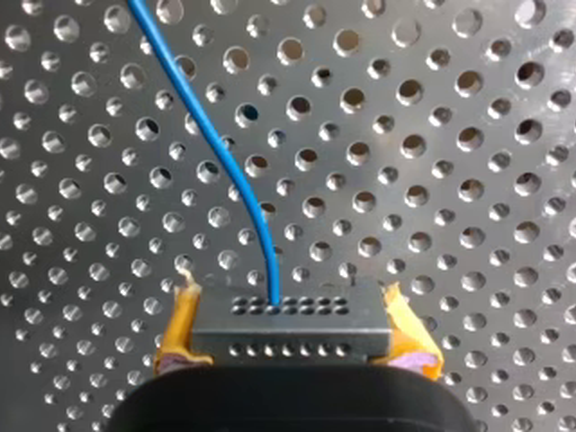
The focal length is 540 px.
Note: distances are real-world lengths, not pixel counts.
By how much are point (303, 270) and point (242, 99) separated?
7.8cm

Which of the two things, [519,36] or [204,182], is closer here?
[519,36]

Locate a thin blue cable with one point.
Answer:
[213,141]

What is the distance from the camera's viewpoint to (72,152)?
0.720 feet

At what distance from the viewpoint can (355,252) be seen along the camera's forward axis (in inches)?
8.83

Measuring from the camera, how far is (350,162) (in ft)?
0.686

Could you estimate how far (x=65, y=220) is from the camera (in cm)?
23.3

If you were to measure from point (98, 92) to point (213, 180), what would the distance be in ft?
0.179

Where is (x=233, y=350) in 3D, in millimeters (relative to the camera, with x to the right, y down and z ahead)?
(-11, 28, 111)

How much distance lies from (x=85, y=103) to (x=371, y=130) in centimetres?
11.0

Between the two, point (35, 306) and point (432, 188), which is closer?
point (432, 188)

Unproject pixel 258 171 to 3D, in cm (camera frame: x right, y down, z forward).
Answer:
(-1.2, -1.8, 21.9)

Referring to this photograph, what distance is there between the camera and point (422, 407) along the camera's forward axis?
0.078 meters

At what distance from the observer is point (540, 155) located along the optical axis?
200mm

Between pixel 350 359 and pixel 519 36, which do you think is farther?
pixel 519 36

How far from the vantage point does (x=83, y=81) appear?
0.688 ft

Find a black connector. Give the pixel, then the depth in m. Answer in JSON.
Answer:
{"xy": [294, 339], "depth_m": 0.109}

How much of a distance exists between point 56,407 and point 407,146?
220 mm

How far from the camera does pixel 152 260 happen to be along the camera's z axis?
0.236m
